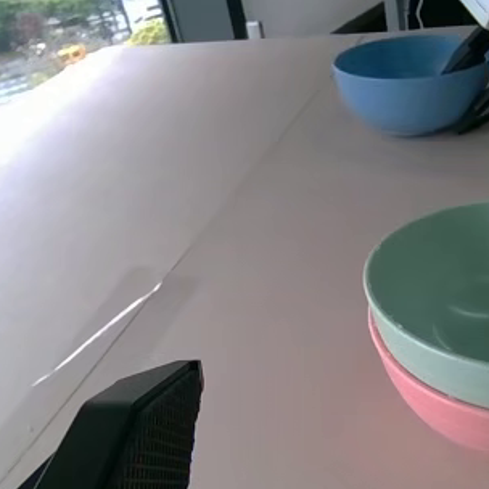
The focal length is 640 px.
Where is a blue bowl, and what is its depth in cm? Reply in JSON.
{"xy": [406, 105], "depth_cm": 46.9}
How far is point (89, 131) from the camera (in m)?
0.62
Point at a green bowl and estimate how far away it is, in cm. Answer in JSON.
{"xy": [488, 293], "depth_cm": 30.3}
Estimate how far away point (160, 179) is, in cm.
51.0
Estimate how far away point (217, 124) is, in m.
0.58
